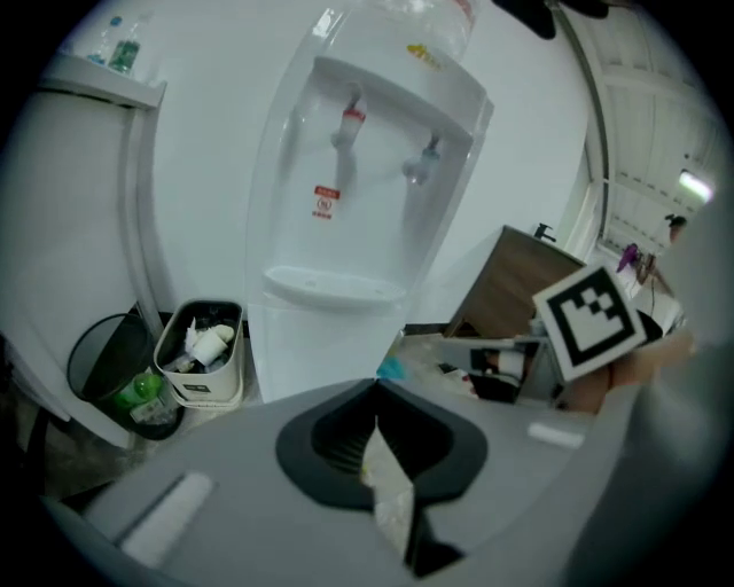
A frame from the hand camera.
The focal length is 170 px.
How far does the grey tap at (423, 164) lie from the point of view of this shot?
About 187 millimeters from the camera.
